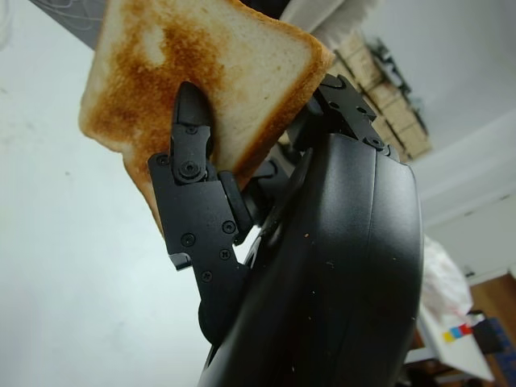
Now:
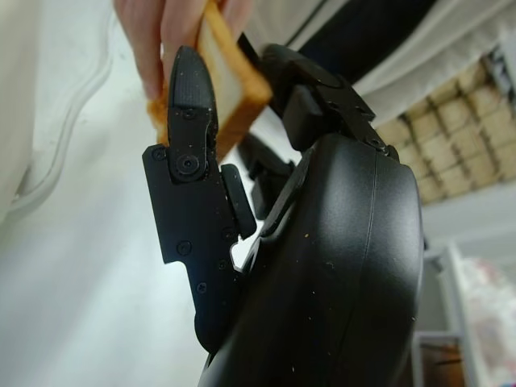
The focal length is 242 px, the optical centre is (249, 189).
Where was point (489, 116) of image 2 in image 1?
[389, 107]
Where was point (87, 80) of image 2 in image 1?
out of view
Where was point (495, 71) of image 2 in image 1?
[386, 69]
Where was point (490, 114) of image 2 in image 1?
[389, 105]
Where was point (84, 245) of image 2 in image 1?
out of view
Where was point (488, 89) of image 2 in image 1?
[384, 86]
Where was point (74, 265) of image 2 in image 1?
out of view
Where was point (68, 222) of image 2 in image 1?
out of view
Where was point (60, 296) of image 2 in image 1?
out of view
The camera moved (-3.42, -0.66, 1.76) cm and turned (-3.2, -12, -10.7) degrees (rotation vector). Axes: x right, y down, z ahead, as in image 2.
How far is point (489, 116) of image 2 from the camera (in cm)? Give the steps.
Same point in image 1: (389, 107)
Lens distortion: too large to triangulate
Depth by eye ≈ 210.8 cm
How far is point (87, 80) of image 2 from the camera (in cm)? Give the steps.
Same point in image 1: out of view, so can't triangulate
Depth by eye ≈ 23.1 cm
